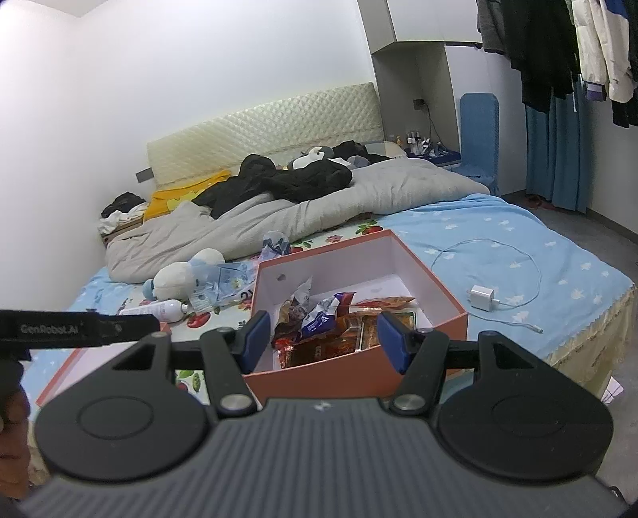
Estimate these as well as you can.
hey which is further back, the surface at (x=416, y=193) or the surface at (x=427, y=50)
The surface at (x=427, y=50) is further.
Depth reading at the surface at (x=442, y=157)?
Its depth is about 1.85 metres.
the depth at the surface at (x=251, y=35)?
About 1.75 metres from the camera.
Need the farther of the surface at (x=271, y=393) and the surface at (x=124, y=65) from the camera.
The surface at (x=124, y=65) is the more distant one.
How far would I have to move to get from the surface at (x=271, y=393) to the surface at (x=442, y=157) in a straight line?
About 1.92 metres.
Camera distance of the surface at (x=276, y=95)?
Its depth is about 1.97 metres.
